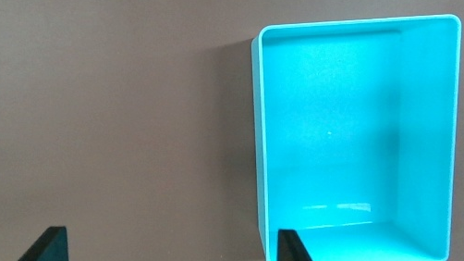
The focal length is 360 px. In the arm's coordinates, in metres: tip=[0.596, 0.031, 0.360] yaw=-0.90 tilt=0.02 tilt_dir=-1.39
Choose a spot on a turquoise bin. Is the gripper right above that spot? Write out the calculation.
Turquoise bin: at (356, 96)
Going straight down, the gripper lands at: (184, 116)
Error right in the image ≈ 0.254 m
Error up in the image ≈ 0.026 m
Image right, in the arm's axes = (cos(yaw), sin(yaw)) = (cos(-0.90), sin(-0.90)) = (0.622, -0.783)
Image up, in the arm's axes = (-sin(yaw), cos(yaw)) = (0.783, 0.622)
Move = error right × image right + error up × image up = 0.254 × (0.622, -0.783) + 0.026 × (0.783, 0.622) = (0.178, -0.183) m
New position = tip + move = (0.596, 0.031) + (0.178, -0.183) = (0.774, -0.152) m
Distance to move = √(0.178² + (-0.183)²) = 0.255 m
Lined up (within 0.02 m)? 0.255 ≥ 0.02, so no
